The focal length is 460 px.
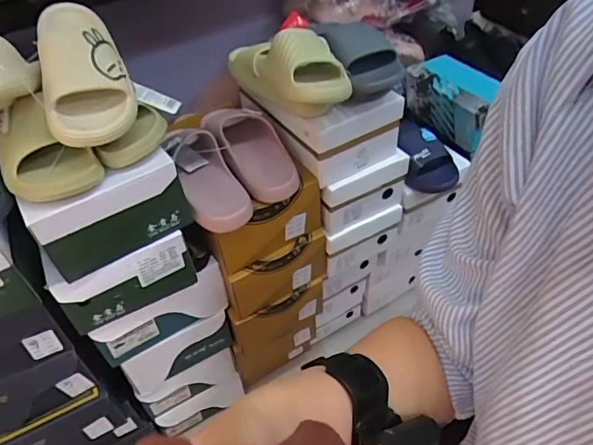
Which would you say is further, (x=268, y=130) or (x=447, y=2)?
(x=447, y=2)

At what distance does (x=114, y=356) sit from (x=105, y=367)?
0.073ft

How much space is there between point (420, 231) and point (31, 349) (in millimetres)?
778

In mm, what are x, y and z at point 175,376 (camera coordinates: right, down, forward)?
(-243, 308, 915)

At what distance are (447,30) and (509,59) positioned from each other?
190 millimetres

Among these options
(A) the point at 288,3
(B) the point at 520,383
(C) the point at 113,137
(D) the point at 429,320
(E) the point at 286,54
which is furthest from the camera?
(A) the point at 288,3

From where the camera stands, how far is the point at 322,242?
85.9 centimetres

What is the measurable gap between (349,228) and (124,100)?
0.47 m

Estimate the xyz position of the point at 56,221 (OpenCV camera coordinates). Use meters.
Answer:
(-0.290, -0.001, 0.552)

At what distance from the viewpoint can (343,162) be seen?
0.78 metres

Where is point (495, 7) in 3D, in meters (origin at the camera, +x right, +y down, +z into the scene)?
(0.543, -0.587, 1.285)

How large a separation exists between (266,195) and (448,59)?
646 mm

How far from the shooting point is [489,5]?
127.4 cm

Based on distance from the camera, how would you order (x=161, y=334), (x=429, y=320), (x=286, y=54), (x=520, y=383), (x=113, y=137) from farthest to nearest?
1. (x=161, y=334)
2. (x=286, y=54)
3. (x=113, y=137)
4. (x=429, y=320)
5. (x=520, y=383)

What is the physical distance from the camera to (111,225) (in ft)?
1.97

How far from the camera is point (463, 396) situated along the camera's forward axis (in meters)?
0.35

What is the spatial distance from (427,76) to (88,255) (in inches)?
32.37

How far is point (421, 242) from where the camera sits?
3.580 feet

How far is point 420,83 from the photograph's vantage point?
41.68 inches

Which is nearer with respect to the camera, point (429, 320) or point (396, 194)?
point (429, 320)

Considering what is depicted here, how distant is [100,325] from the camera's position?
70.5 centimetres

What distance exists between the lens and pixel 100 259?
0.63 meters

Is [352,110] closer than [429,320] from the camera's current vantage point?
No
